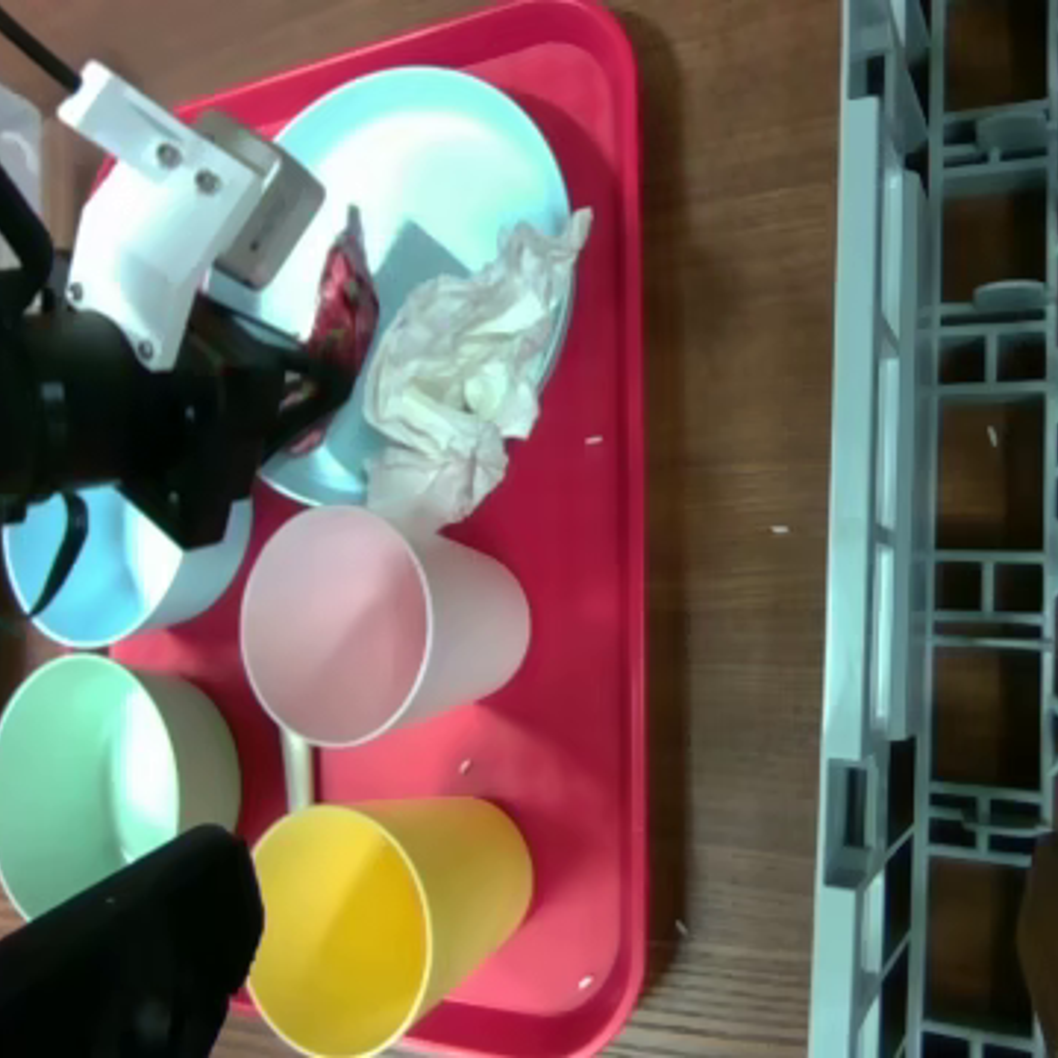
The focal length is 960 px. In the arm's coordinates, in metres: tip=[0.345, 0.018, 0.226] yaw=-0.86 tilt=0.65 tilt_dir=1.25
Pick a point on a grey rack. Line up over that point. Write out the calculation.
Grey rack: at (877, 912)
Where the gripper would land: (846, 742)
Error right in the image ≈ 0.004 m
Error up in the image ≈ -0.041 m
Image right, in the arm's axes = (cos(yaw), sin(yaw)) = (cos(-0.86), sin(-0.86)) = (0.652, -0.758)
Image up, in the arm's axes = (-sin(yaw), cos(yaw)) = (0.758, 0.652)
Move = error right * image right + error up * image up = 0.004 * (0.652, -0.758) + (-0.041) * (0.758, 0.652) = (-0.028, -0.030) m
New position = tip + move = (0.345, 0.018) + (-0.028, -0.030) = (0.317, -0.012) m
Length of the move = sqrt((-0.028)^2 + (-0.030)^2) = 0.041 m
Lined up already (within 0.02 m)? 0.041 >= 0.02, so no
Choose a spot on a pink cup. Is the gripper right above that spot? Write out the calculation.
Pink cup: at (386, 612)
Where the gripper would land: (846, 742)
Error right in the image ≈ -0.181 m
Error up in the image ≈ 0.033 m
Image right, in the arm's axes = (cos(yaw), sin(yaw)) = (cos(-0.86), sin(-0.86)) = (0.652, -0.758)
Image up, in the arm's axes = (-sin(yaw), cos(yaw)) = (0.758, 0.652)
Move = error right * image right + error up * image up = -0.181 * (0.652, -0.758) + 0.033 * (0.758, 0.652) = (-0.093, 0.159) m
New position = tip + move = (0.345, 0.018) + (-0.093, 0.159) = (0.252, 0.177) m
Length of the move = sqrt((-0.093)^2 + 0.159^2) = 0.184 m
Lined up (within 0.02 m)? 0.184 >= 0.02, so no
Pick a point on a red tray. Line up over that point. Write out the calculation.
Red tray: at (551, 739)
Where the gripper would land: (846, 742)
Error right in the image ≈ -0.126 m
Error up in the image ≈ -0.013 m
Image right, in the arm's axes = (cos(yaw), sin(yaw)) = (cos(-0.86), sin(-0.86)) = (0.652, -0.758)
Image up, in the arm's axes = (-sin(yaw), cos(yaw)) = (0.758, 0.652)
Move = error right * image right + error up * image up = -0.126 * (0.652, -0.758) + (-0.013) * (0.758, 0.652) = (-0.092, 0.087) m
New position = tip + move = (0.345, 0.018) + (-0.092, 0.087) = (0.253, 0.105) m
Length of the move = sqrt((-0.092)^2 + 0.087^2) = 0.127 m
Lined up already (within 0.02 m)? 0.127 >= 0.02, so no
